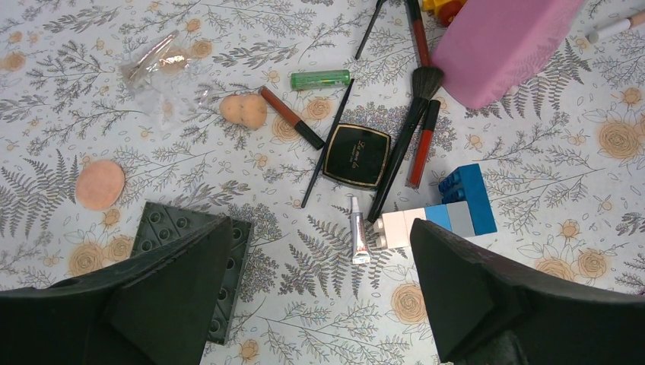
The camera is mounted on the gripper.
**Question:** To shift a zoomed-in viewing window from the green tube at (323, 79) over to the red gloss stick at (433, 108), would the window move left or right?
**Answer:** Right.

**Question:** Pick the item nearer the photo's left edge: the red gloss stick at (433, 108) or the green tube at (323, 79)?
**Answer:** The green tube.

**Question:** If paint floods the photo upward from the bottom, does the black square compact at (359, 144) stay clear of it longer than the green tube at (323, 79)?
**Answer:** No.

